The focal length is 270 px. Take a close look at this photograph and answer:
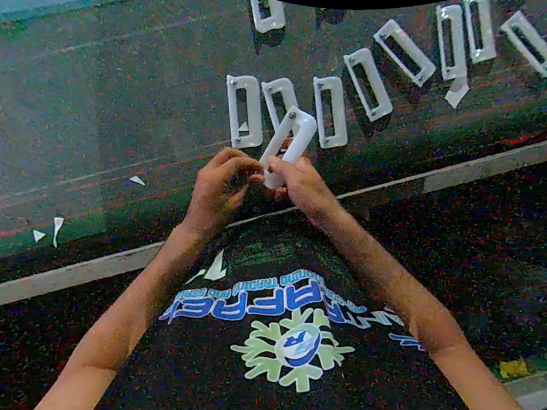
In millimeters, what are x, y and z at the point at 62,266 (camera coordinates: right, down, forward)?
(-392, 115, 509)

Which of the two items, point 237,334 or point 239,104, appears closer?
point 237,334

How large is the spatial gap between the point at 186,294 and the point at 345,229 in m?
0.228

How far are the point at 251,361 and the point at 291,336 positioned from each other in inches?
1.67

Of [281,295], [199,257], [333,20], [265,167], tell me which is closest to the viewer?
[281,295]

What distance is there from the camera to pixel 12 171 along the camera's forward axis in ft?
1.498

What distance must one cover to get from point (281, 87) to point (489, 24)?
15.34 inches

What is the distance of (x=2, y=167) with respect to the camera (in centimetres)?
44.8

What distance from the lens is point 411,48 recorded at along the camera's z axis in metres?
0.485

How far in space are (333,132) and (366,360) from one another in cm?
36.9

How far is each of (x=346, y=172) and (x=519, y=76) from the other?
0.356m

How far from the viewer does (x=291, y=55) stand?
0.487 meters

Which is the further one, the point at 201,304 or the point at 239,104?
the point at 239,104

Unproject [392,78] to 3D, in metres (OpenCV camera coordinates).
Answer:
(0.211, -0.225, 0.488)

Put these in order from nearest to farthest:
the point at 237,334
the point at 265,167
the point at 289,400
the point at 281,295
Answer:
the point at 289,400 < the point at 237,334 < the point at 281,295 < the point at 265,167

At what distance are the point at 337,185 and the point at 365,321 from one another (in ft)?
0.848

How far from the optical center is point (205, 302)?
0.319 metres

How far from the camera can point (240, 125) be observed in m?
0.494

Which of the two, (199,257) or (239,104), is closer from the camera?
(199,257)

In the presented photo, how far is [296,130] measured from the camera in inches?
16.06

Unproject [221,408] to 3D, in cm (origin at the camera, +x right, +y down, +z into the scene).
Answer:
(-4.3, 16.9, 22.7)

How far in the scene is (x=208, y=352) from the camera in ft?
0.854

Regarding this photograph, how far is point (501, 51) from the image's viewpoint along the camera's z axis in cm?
49.1
